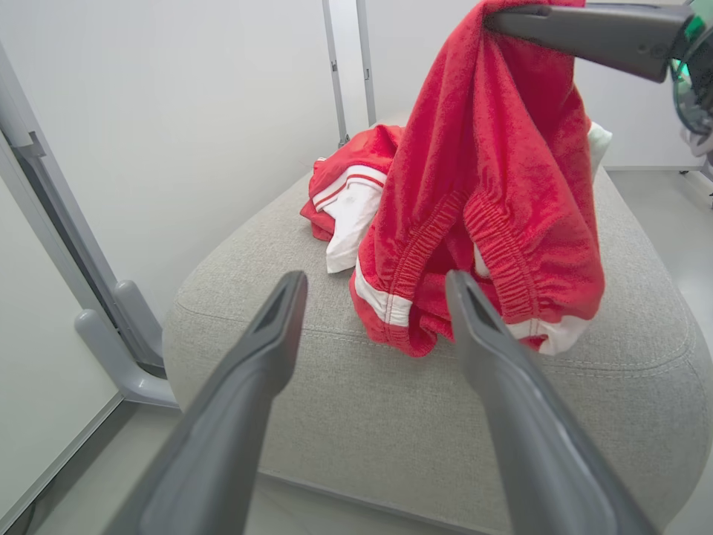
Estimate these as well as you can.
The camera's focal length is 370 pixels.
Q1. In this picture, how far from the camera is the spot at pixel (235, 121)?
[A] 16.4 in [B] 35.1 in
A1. [B] 35.1 in

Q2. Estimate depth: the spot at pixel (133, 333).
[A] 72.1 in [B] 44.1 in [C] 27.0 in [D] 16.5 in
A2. [C] 27.0 in

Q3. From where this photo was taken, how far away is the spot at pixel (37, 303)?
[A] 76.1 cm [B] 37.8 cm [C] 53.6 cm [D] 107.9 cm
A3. [C] 53.6 cm

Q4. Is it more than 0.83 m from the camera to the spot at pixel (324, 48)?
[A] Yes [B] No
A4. [A] Yes

